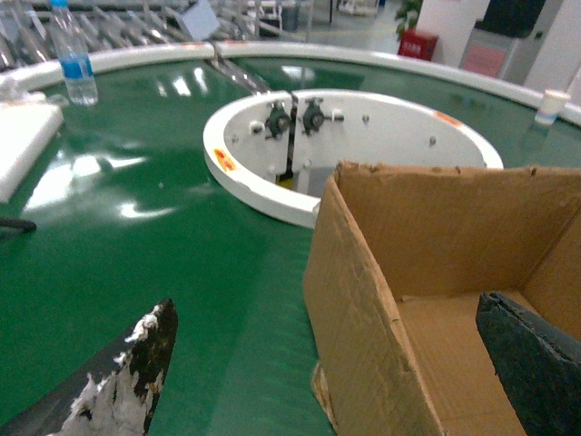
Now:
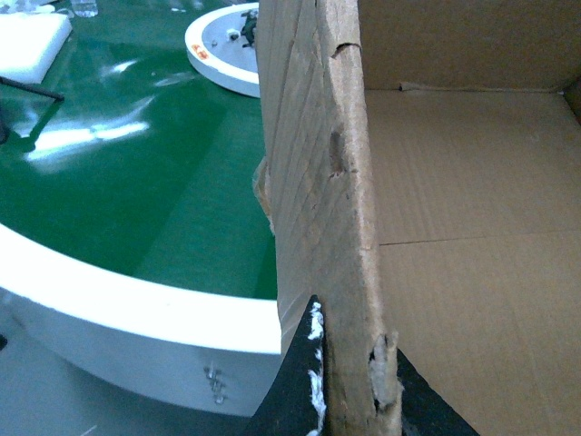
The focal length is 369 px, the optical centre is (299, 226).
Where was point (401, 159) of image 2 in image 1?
out of view
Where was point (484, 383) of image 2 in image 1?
out of view
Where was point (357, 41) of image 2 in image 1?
moved
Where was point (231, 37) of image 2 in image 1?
[254, 130]
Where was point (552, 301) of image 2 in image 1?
out of view
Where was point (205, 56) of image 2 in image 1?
[231, 166]
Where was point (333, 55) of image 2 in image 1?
moved
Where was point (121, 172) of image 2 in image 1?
hidden
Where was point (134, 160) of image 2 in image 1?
hidden
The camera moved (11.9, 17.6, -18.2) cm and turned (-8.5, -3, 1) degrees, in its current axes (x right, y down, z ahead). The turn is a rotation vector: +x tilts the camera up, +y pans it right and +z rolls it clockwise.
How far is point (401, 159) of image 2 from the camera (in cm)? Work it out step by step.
In image 1: out of view, so can't triangulate
Estimated depth ≈ 31.0 cm
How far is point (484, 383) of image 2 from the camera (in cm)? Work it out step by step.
In image 1: out of view, so can't triangulate
Estimated depth ≈ 23.7 cm
